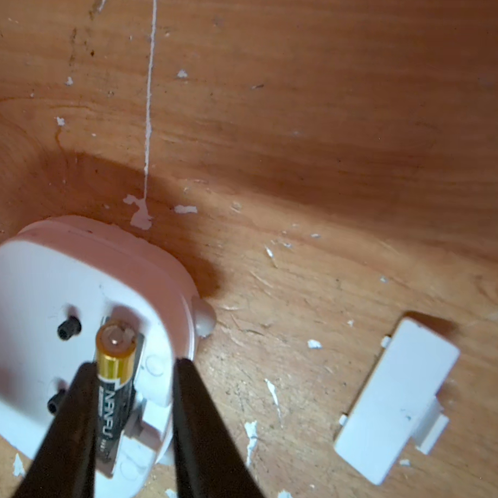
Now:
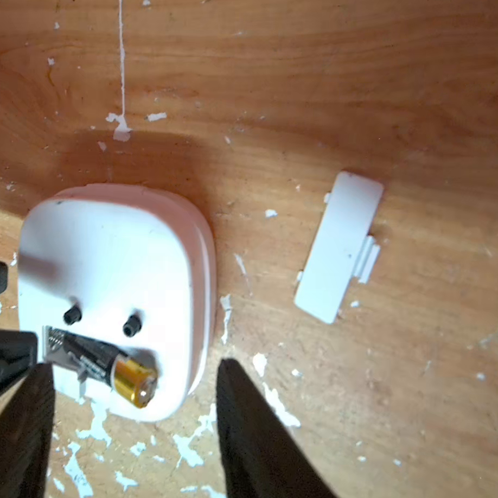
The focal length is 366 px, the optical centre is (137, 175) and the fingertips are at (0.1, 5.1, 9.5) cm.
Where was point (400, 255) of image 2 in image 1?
[467, 421]
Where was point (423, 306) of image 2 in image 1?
[487, 481]
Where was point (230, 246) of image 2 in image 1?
[261, 370]
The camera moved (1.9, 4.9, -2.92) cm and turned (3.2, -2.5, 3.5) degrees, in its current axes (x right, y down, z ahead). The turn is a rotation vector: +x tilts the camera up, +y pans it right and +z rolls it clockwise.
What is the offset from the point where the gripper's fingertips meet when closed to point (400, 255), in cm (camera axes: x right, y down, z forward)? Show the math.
In image 1: (467, 421)
Lens distortion: small
Without the rotation = (467, 421) rotated by (-3.2, 2.5, -3.5) degrees = (528, 440)
Disparity in y = 440 - 255 = 185 px
Pixels from centre = 440 - 175 = 265 px
Depth = (focal length * move down - pixels from centre * move ahead) / disparity = (366 * 4.9 - 265 * (-2.92)) / 185 = (1793.4 - (-773.8)) / 185 = 2567.2 / 185 = 13.9 cm
Right of the camera ≈ 10.0 cm
Down from the camera ≈ 2.8 cm
Offset = (right, down, depth) - fingertips = (10.0, 2.8, 13.9) - (0.1, 5.1, 9.5) = (9.9, -2.3, 4.4) cm
Between the fingers? no
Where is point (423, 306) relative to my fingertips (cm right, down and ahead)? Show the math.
In image 1: (487, 481)
Lens distortion: small
Without the rotation = (487, 481) rotated by (-3.2, 2.5, -3.5) degrees = (559, 508)
Disparity in y = 508 - 306 = 202 px
Pixels from centre = 508 - 175 = 333 px
Depth = (focal length * move down - pixels from centre * move ahead) / disparity = (366 * 4.9 - 333 * (-2.92)) / 202 = (1793.4 - (-972.36)) / 202 = 2765.76 / 202 = 13.7 cm
Right of the camera ≈ 10.7 cm
Down from the camera ≈ 4.6 cm
Offset = (right, down, depth) - fingertips = (10.7, 4.6, 13.7) - (0.1, 5.1, 9.5) = (10.6, -0.5, 4.2) cm
Between the fingers? no
